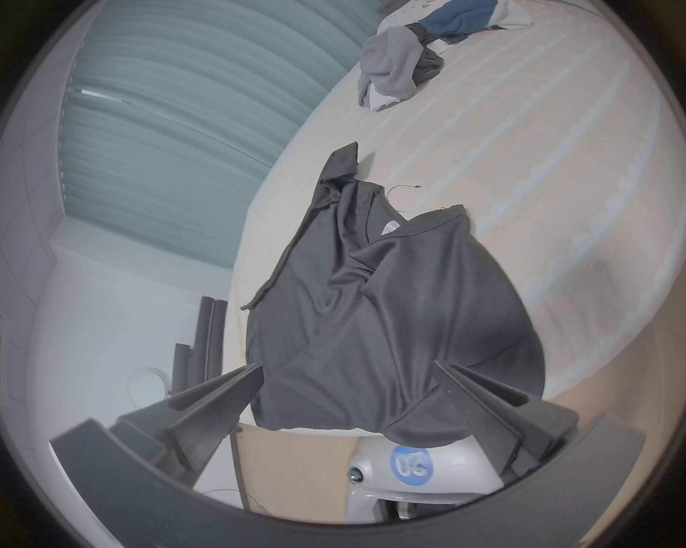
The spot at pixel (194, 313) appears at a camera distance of 79.5 inches.
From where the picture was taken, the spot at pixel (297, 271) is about 15.0 inches away.
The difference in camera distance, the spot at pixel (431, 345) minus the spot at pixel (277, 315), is -10.0 inches.
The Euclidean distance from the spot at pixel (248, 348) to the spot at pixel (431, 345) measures 19.3 inches.
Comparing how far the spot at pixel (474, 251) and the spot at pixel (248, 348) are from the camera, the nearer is the spot at pixel (474, 251).
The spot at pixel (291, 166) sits 28.9 inches from the camera.
